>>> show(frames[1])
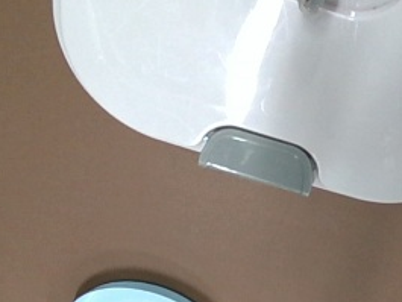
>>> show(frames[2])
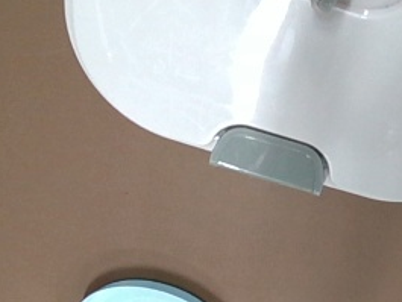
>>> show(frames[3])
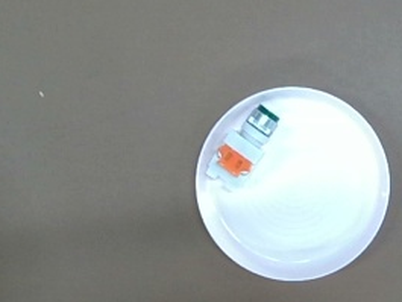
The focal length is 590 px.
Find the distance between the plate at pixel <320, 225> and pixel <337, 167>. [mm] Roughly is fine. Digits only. 59
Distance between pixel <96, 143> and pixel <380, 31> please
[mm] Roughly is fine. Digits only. 293
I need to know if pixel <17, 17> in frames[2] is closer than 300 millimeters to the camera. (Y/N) N
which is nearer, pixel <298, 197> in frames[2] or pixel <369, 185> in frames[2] pixel <369, 185> in frames[2]
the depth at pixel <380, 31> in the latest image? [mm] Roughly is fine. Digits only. 552
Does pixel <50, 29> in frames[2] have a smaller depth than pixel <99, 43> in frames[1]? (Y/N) N
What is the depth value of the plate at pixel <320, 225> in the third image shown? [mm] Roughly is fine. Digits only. 564
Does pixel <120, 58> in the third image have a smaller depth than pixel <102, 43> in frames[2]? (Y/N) N
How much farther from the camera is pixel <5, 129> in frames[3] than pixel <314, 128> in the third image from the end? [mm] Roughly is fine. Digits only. 310
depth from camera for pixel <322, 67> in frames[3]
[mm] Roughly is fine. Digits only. 564
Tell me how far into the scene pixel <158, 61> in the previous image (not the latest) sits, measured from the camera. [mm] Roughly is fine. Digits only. 320
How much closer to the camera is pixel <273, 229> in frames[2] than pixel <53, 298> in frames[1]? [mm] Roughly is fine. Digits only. 146
